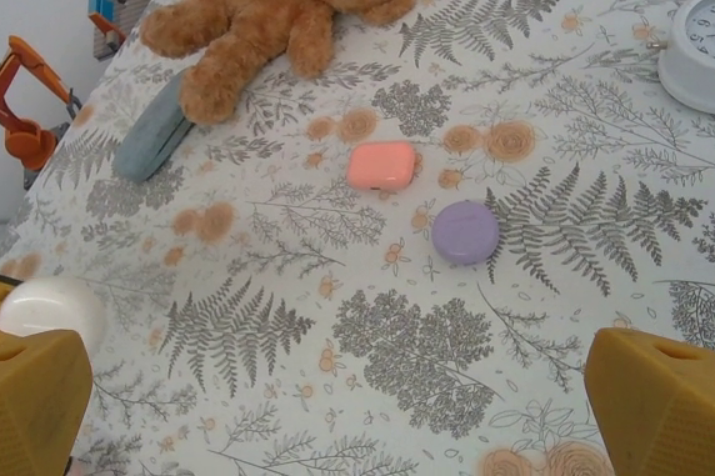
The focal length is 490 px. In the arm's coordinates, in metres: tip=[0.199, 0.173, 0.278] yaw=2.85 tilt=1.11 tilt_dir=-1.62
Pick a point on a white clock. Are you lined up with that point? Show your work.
White clock: at (703, 46)
Where the gripper would land if lowered straight down: (531, 459)
Offset right in the picture ≈ 0.168 m
Offset up in the picture ≈ 0.234 m
Picture right, in the arm's axes = (cos(yaw), sin(yaw)) = (cos(2.85), sin(2.85)) = (-0.958, 0.287)
Picture up, in the arm's axes = (-sin(yaw), cos(yaw)) = (-0.287, -0.958)
Move = offset right × picture right + offset up × picture up = 0.168 × (-0.958, 0.287) + 0.234 × (-0.287, -0.958) = (-0.228, -0.176) m
Target = tip + move = (0.199, 0.173) + (-0.228, -0.176) = (-0.029, -0.003) m
Length of the move = √((-0.228)² + (-0.176)²) = 0.288 m
Lined up (within 0.02 m)? 0.288 ≥ 0.02, so no
